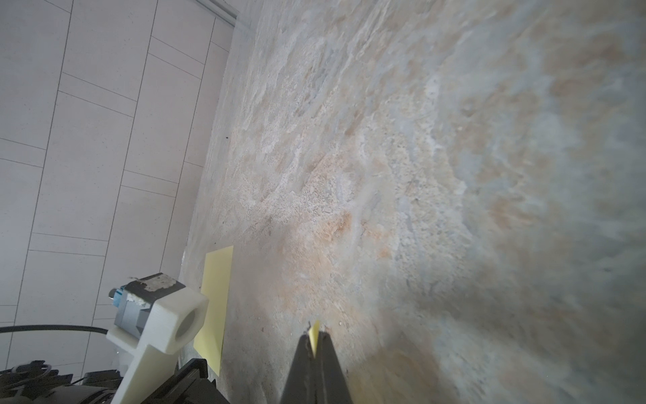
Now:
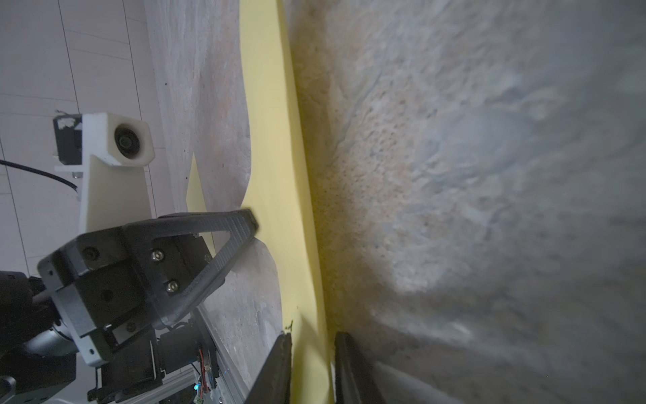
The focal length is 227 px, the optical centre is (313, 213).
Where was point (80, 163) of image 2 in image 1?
[135, 345]
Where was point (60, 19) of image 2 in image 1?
[152, 27]
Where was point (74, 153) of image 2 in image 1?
[134, 338]
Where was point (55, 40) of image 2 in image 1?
[140, 43]
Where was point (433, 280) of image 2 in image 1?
out of view
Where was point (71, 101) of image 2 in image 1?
[131, 100]
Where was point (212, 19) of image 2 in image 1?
[305, 220]
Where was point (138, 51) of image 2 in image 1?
[209, 73]
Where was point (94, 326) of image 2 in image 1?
out of view
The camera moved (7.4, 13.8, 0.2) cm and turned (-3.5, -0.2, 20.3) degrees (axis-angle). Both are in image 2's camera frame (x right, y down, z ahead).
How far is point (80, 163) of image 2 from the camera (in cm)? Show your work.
In image 1: (135, 345)
Lens distortion: small, but non-square pixels can throw off triangulation
Depth ≈ 14.9 cm
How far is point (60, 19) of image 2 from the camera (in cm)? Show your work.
In image 1: (152, 27)
Lens distortion: small, but non-square pixels can throw off triangulation
Depth ≈ 56.1 cm
